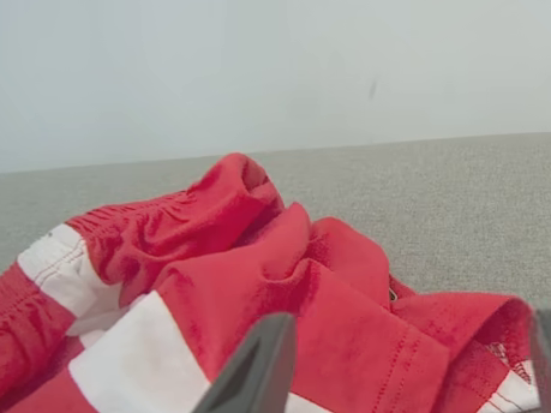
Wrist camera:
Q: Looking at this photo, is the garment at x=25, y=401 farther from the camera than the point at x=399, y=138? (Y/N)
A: N.
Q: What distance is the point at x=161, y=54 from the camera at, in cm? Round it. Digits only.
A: 69
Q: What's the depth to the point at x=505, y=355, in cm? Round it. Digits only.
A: 21
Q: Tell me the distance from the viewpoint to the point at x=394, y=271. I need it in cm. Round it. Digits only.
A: 30
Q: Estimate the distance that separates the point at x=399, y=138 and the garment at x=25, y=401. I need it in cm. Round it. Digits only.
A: 50
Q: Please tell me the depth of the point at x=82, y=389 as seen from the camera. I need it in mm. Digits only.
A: 209
